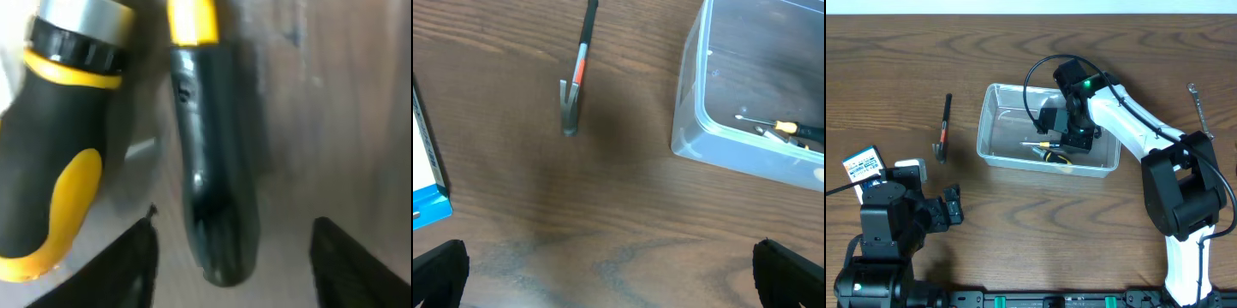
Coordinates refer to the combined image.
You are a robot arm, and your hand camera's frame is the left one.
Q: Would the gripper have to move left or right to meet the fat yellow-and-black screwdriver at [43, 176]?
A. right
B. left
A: B
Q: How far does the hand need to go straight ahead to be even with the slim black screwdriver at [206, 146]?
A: 0.3 in
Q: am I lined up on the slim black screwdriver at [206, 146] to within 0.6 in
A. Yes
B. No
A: B
